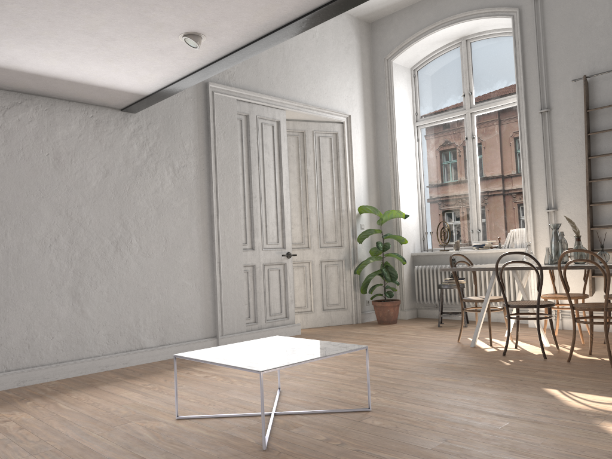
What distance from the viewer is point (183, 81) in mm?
4372

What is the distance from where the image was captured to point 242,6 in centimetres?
315

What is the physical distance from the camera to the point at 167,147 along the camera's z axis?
17.9 ft

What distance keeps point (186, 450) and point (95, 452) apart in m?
0.48

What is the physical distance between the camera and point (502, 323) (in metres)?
6.69

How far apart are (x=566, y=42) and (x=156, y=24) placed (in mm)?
4771

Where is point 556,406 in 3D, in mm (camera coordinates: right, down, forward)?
(1489, 1024, 3156)

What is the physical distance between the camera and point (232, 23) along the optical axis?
3.38 meters

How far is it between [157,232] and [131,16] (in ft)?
8.26

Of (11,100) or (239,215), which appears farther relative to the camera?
(239,215)

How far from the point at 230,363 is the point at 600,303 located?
330 centimetres

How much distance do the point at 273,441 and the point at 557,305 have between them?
396 centimetres

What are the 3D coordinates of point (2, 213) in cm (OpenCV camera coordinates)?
(-250, -17, 436)

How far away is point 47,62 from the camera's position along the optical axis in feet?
12.7

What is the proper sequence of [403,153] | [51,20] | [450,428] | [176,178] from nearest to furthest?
1. [450,428]
2. [51,20]
3. [176,178]
4. [403,153]

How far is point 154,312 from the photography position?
5.25 meters

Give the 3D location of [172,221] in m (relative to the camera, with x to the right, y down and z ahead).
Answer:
(-1.37, -0.13, 5.45)

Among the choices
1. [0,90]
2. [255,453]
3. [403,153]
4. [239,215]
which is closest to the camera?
[255,453]

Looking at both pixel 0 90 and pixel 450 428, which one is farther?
pixel 0 90

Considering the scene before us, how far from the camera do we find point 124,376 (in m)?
4.56

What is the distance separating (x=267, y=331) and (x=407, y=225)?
109 inches

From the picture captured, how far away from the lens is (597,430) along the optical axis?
271 cm

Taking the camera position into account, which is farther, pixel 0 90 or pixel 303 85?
pixel 303 85
